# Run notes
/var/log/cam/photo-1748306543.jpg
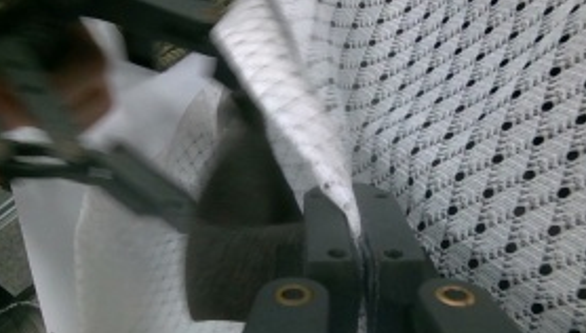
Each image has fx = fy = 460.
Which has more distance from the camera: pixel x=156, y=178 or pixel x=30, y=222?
pixel x=30, y=222

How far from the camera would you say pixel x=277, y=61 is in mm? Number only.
126

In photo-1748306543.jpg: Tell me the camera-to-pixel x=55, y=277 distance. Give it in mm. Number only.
239

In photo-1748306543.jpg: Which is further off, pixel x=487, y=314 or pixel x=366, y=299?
pixel x=366, y=299

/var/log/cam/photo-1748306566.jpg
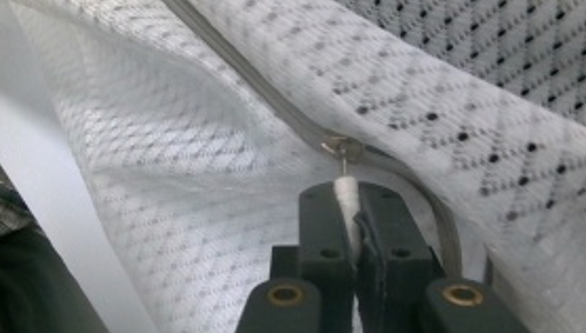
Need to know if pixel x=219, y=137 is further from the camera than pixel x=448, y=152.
yep

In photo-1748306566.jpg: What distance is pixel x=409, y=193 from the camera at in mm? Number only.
111

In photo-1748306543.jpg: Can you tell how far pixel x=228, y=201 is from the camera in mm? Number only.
139

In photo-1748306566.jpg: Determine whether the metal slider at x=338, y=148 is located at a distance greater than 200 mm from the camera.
nope

